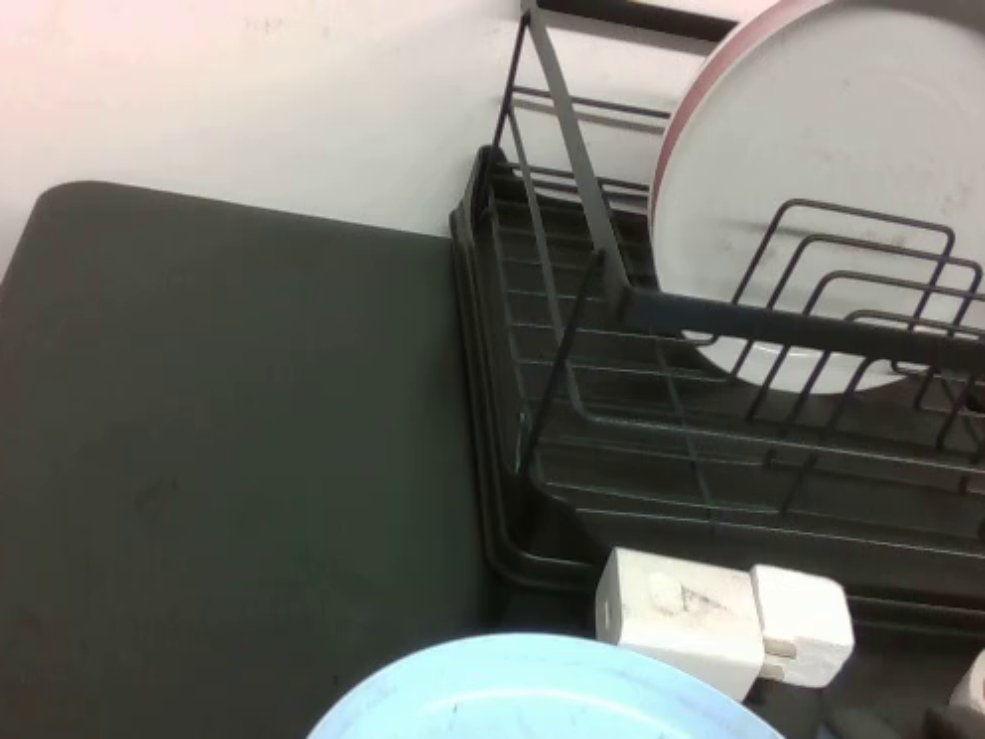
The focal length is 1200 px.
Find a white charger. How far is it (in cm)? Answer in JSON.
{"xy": [733, 626], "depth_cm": 43.4}
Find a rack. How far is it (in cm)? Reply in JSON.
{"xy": [928, 487], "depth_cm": 54.8}
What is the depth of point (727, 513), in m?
0.498
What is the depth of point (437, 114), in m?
0.695
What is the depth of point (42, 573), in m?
0.432
